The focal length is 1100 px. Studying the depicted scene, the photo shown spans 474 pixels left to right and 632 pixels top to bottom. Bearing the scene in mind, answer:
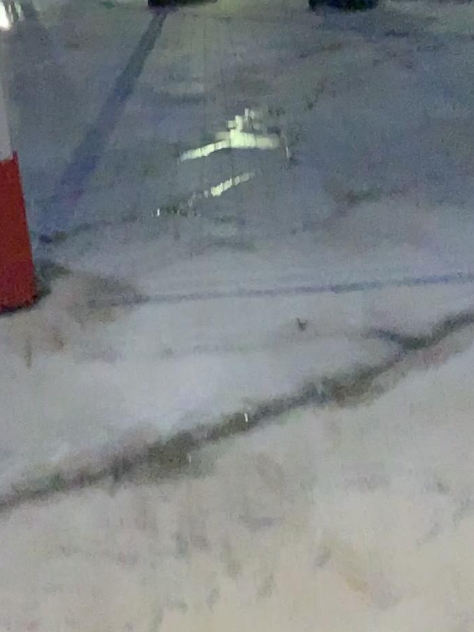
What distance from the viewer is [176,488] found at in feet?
8.72

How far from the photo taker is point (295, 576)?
235 centimetres

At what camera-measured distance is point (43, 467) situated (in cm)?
273

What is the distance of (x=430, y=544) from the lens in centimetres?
243

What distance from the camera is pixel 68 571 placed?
2.39 m

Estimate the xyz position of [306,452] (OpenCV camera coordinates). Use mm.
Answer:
(171, 336, 2787)

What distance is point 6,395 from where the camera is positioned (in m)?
3.08

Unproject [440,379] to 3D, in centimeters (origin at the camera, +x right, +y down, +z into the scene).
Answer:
(57, 18, 311)

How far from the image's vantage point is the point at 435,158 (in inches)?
196

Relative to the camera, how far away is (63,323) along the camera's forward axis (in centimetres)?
352

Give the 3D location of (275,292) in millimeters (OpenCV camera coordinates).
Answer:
(128, -81, 3701)

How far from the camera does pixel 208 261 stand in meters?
3.97
